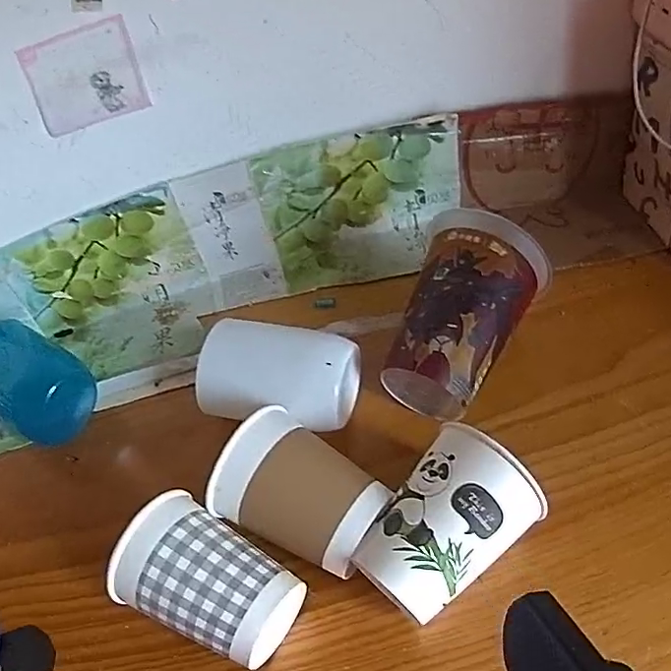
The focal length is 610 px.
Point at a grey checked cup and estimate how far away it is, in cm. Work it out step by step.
Pixel: (211, 580)
Endpoints: (125, 531), (287, 633)
Size in pixels = √((287 - 125)² + (633 - 531)²) = 191 px
Actual size ≈ 9.3 cm
Depth = focal length × actual size / size in pixels = 610 × 9.3 / 191 = 29.7 cm
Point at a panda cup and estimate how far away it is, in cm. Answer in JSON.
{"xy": [452, 517], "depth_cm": 26.3}
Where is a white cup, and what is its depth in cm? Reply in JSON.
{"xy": [279, 374], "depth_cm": 34.9}
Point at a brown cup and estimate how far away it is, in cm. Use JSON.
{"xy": [294, 492], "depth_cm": 29.6}
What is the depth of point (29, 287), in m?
0.455
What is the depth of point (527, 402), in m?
0.352
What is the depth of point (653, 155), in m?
0.352
